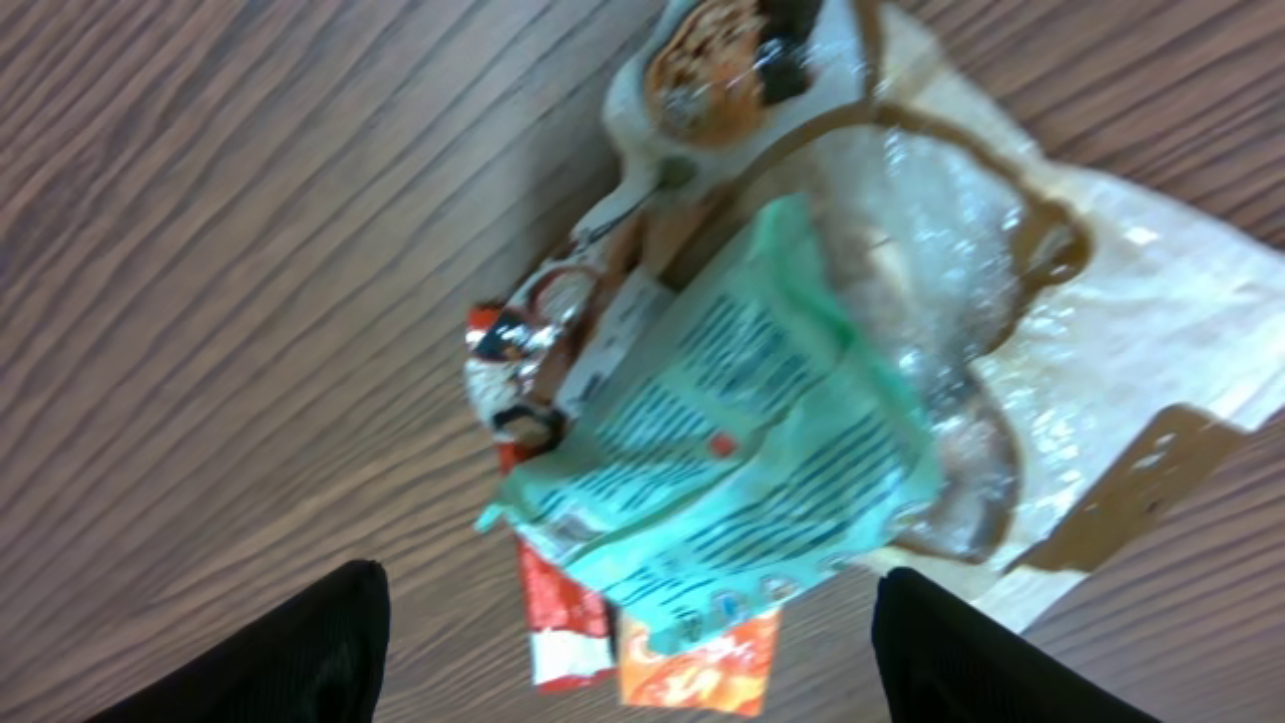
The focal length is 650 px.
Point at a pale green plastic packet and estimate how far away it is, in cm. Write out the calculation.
Pixel: (743, 468)
Edge pixels: (639, 344), (859, 553)
Span in the image = √((859 − 639)² + (553 − 344)²) = 303 px
Actual span ≈ 7.1 cm
Depth = focal length × actual span / span in the image = 650 × 7.1 / 303 = 15.2 cm
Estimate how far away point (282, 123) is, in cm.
17.6
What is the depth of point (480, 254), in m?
0.189
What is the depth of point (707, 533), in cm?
16.0
